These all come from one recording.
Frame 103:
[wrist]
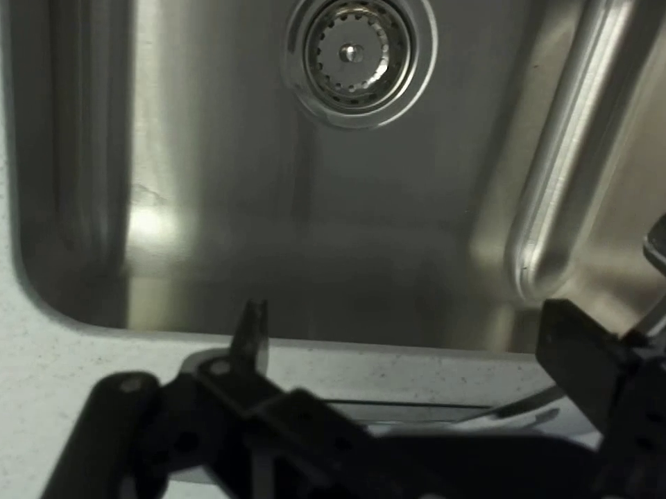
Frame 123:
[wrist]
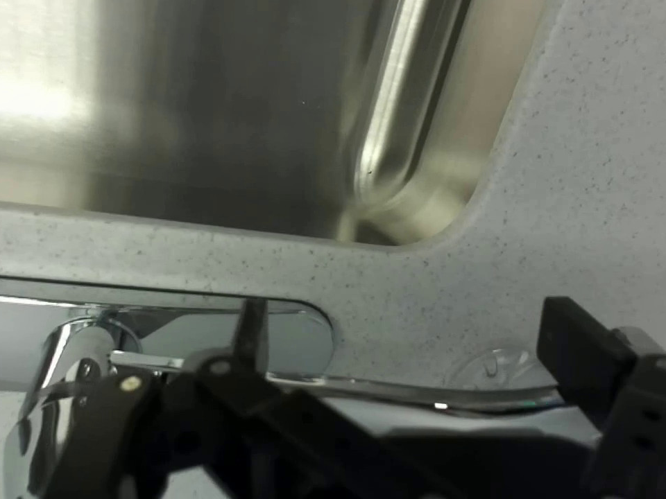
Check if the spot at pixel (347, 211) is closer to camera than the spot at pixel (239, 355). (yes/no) No.
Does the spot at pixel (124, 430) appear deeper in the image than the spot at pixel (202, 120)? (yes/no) No.
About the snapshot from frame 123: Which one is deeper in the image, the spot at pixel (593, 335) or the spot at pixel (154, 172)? The spot at pixel (154, 172).
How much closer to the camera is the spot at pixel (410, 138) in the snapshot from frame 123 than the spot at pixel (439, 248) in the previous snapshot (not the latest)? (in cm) 7.0 cm.
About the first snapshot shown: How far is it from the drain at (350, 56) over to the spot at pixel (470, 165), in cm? 13.5 cm.
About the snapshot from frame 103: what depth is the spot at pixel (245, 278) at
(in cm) 43.0 cm.
